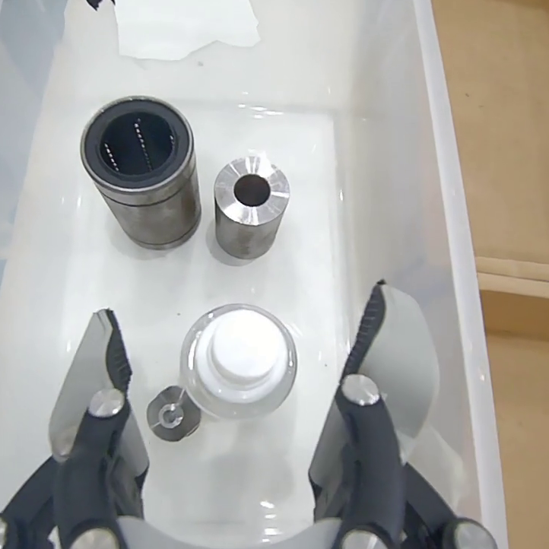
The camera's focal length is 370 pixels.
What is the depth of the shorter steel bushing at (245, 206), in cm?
18.2
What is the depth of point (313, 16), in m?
0.189
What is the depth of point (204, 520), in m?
0.202
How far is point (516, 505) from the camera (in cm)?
20.7
